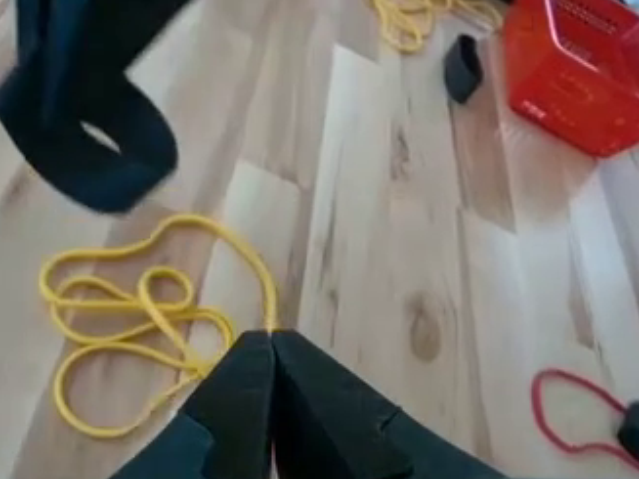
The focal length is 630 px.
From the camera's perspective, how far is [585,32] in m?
0.577

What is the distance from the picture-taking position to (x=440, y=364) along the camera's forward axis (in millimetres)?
302

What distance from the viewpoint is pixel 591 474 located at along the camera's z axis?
0.311 metres

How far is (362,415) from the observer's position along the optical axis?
0.074 meters

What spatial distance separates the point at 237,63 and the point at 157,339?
7.31 inches

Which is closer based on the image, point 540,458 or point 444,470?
point 444,470

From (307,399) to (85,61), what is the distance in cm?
10.8

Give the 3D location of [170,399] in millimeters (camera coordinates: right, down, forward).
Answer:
(-53, 58, 222)

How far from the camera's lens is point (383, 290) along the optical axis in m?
0.312

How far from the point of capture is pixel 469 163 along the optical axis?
0.418 metres

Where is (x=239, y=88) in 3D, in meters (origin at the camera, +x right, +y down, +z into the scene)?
(-0.044, -0.082, 0.345)

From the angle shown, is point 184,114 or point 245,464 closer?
point 245,464

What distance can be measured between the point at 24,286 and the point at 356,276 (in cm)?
15.4

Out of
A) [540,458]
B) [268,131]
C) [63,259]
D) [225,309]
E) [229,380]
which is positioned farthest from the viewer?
[268,131]

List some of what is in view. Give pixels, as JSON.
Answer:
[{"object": "black rubber band", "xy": [100, 165]}]

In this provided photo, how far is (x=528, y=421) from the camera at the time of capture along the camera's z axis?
0.309 m

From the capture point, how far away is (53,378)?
0.203m

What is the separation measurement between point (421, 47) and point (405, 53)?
0.022 metres
